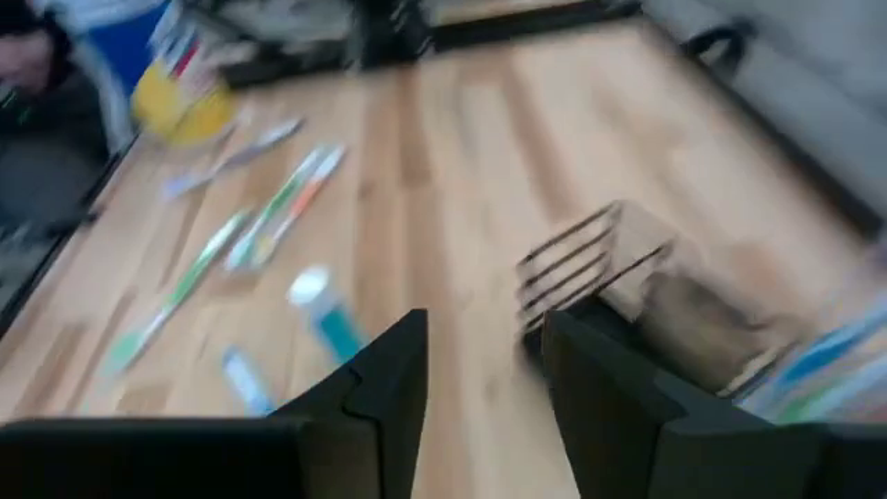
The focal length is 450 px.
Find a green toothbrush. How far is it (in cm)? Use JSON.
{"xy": [128, 347], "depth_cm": 37.2}
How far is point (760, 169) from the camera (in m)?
0.413
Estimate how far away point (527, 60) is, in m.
0.616
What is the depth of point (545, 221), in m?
0.407
